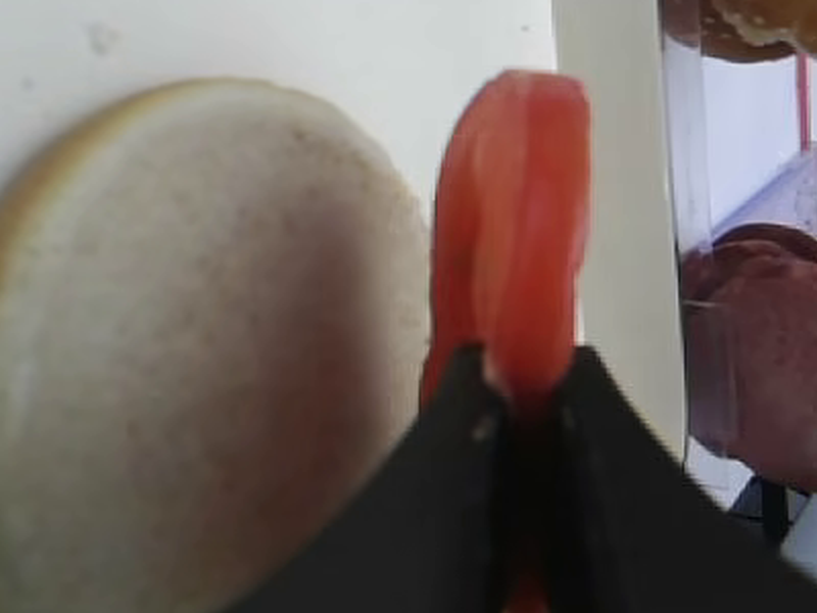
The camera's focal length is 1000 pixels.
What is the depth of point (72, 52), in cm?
13.7
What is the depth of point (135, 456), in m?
0.133
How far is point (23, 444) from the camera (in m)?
0.121
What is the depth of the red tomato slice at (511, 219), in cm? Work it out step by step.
True size ≈ 3.6 cm
Edges: (501, 387), (521, 69)
Apparent size = √((521 − 501)² + (387 − 69)²) = 319 px
Distance = focal length × true size ÷ apparent size = 1000 × 3.6 ÷ 319 = 11.3 cm
